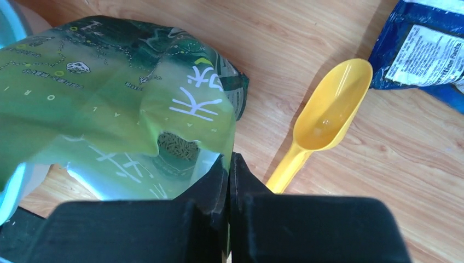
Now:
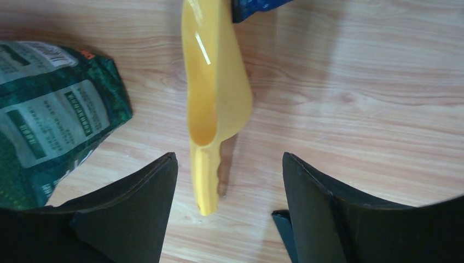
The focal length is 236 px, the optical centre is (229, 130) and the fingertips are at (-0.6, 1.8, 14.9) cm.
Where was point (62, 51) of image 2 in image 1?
[231, 65]
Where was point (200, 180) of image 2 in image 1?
[285, 176]
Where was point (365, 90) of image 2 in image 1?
[393, 146]
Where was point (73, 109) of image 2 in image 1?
[237, 103]
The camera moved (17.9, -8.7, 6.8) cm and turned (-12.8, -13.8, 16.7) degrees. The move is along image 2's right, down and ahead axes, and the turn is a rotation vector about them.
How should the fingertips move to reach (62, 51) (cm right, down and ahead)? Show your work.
In image 1: (231, 65)
Lens distortion: small
Without the rotation = (231, 65) rotated by (12.8, 13.8, -16.7) degrees = (262, -5)
Shift in x = 262 - 62 = 200 px
Pixels from centre = 262 - 229 = 33 px
Depth = (focal length * move right - pixels from centre * move ahead) / shift = (236 * 17.9 - 33 * 6.8) / 200 = (4224.4 - 224.4) / 200 = 4000 / 200 = 20.0 cm
Right of the camera: about -14.4 cm
Down from the camera: about -6.7 cm
From the fingertips = (right, down, depth) - fingertips = (-14.4, -6.7, 20.0) - (-0.6, 1.8, 14.9) = (-13.8, -8.5, 5.1) cm
Between the fingers? no
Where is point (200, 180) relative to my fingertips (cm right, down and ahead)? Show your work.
In image 1: (285, 176)
Lens distortion: small
Without the rotation = (285, 176) rotated by (12.8, 13.8, -16.7) degrees = (353, 97)
Shift in x = 353 - 200 = 153 px
Pixels from centre = 353 - 229 = 124 px
Depth = (focal length * move right - pixels from centre * move ahead) / shift = (236 * 17.9 - 124 * 6.8) / 153 = (4224.4 - 843.2) / 153 = 3381.2 / 153 = 22.1 cm
Right of the camera = (x - centre x) * depth / focal length = (200 - 229) * 22.1 / 236 = -2.7 cm
Down from the camera = (y - centre y) * depth / focal length = (180 - 130) * 22.1 / 236 = 4.7 cm
From the fingertips = (right, down, depth) - fingertips = (-2.7, 4.7, 22.1) - (-0.6, 1.8, 14.9) = (-2.1, 2.9, 7.2) cm
Between the fingers? no
